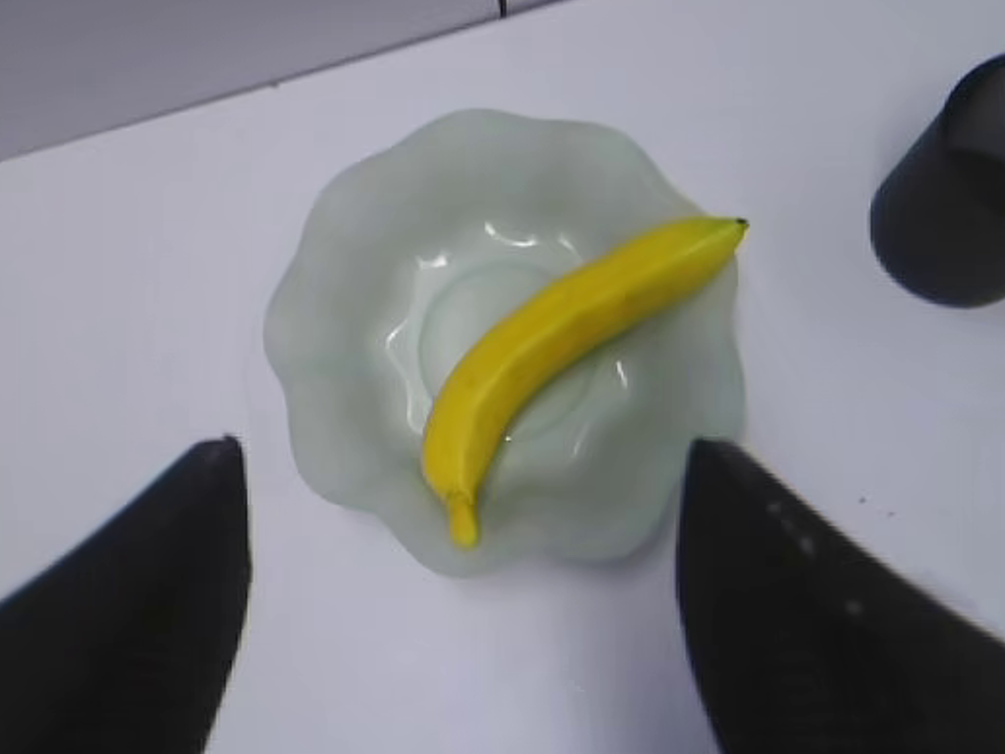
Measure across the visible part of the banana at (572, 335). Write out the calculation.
True size ≈ 16.5 cm
Edges: (435, 489), (672, 223)
Size in pixels = sqrt((672 - 435)^2 + (489 - 223)^2) = 356 px
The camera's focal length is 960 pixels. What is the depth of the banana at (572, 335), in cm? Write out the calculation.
Distance from the camera = focal length * true size / size in pixels = 960 * 16.5 / 356 = 44.5 cm
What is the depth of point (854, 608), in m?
0.081
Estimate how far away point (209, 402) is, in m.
0.508
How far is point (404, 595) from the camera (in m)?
0.465
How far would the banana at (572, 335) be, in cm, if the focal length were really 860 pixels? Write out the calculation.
Distance from the camera = focal length * true size / size in pixels = 860 * 16.5 / 356 = 39.9 cm
